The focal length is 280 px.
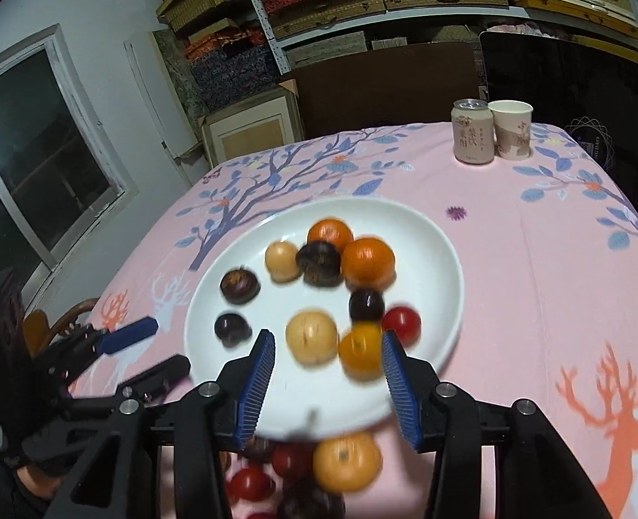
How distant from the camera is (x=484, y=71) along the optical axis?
2.683ft

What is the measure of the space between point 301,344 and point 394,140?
424 millimetres

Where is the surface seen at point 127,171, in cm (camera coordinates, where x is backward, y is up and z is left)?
(-115.3, 45.8, 99.4)

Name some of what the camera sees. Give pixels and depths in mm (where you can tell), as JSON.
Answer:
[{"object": "pink drink can", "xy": [473, 131], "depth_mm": 321}, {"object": "paper cup", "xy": [511, 128], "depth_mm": 301}, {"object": "wooden chair", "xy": [60, 324]}]

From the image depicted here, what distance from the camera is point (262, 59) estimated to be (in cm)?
118.1

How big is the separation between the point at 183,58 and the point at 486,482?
201.0 centimetres

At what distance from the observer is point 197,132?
147.0 centimetres

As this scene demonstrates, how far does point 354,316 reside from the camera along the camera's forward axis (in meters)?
0.215

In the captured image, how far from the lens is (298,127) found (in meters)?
1.244

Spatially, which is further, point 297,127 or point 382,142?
point 297,127

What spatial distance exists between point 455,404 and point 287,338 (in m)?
0.159

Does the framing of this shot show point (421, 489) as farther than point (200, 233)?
No

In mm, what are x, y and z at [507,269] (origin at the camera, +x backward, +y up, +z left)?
(-219, -9, -176)

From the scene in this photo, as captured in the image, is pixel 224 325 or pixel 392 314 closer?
pixel 392 314

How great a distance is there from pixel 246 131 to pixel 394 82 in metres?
0.788

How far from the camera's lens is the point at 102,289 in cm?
107.1

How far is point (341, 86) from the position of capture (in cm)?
110.0

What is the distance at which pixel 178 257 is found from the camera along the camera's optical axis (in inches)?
16.45
